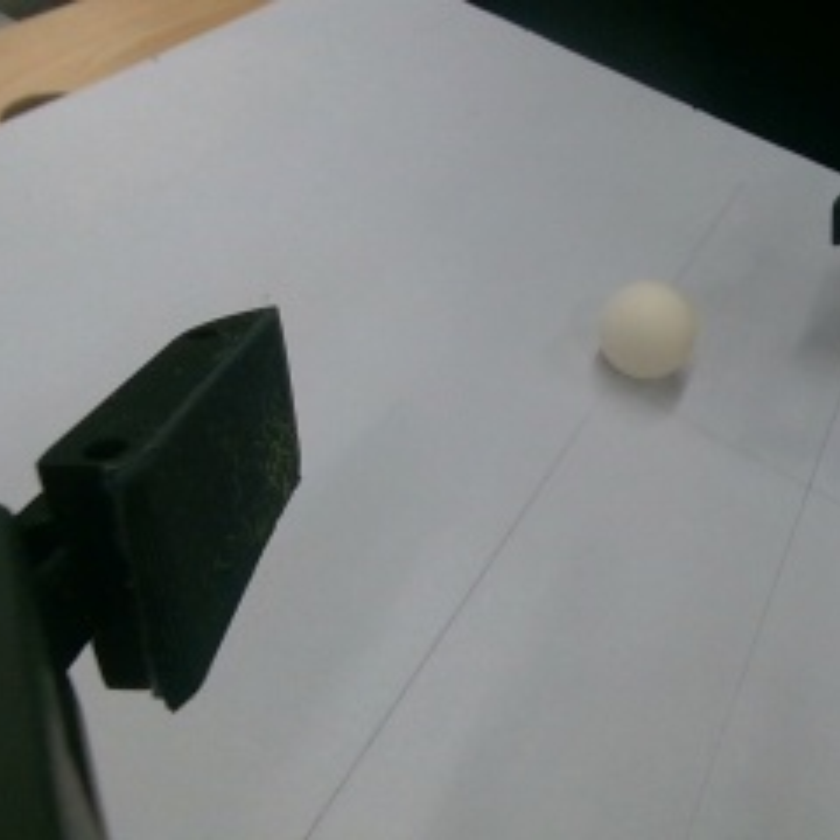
[INFO] breadth of the ball: 1.6 inches
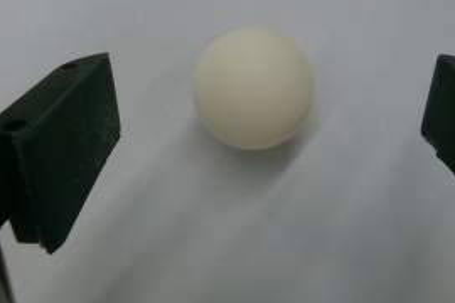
[INFO] breadth of the small cream round ball: 1.5 inches
